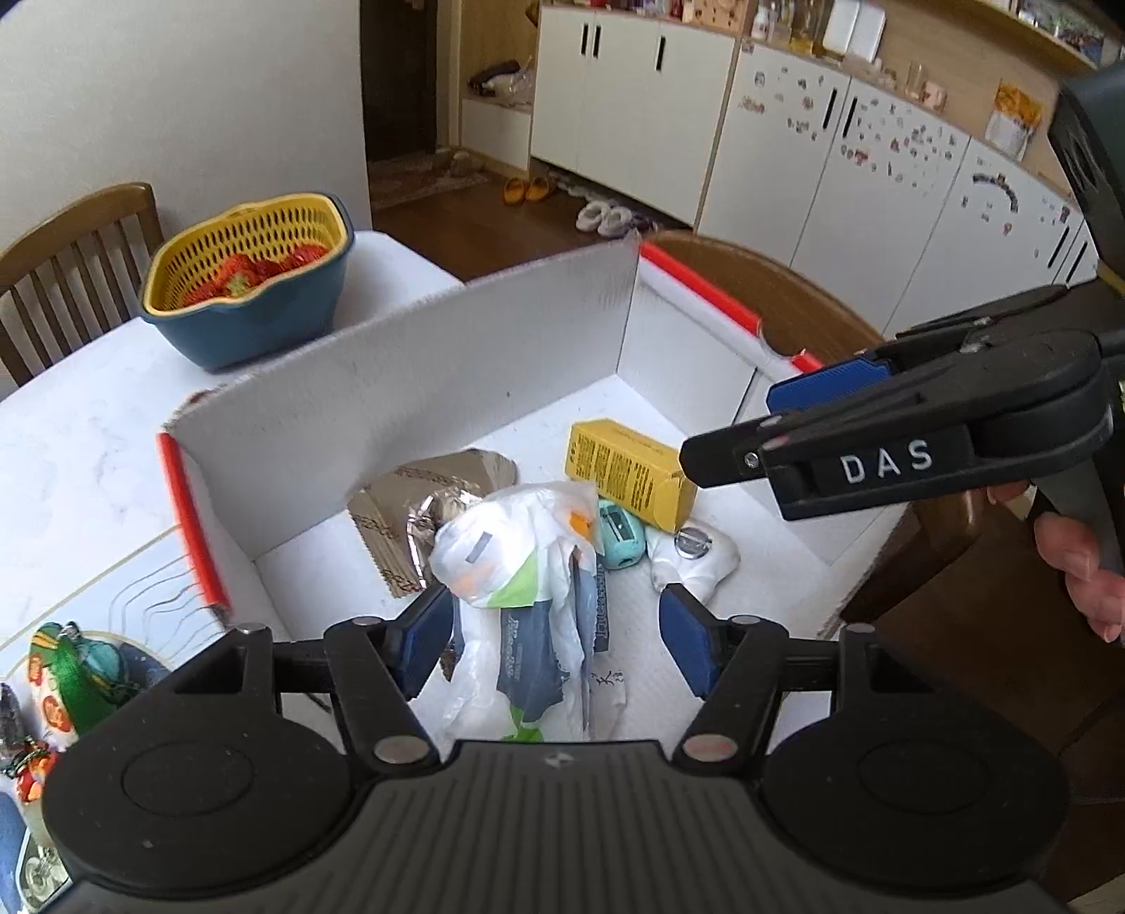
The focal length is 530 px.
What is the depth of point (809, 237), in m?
1.525
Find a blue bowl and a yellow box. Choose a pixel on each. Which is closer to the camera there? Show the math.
Blue bowl: at (220, 335), depth ≈ 30.9 cm
Yellow box: at (634, 471), depth ≈ 26.6 cm
Comparison: 26.6 < 30.9
Closer: yellow box
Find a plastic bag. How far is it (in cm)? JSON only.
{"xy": [521, 563], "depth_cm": 19.7}
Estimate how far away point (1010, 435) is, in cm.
7.4
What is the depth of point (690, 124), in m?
1.609
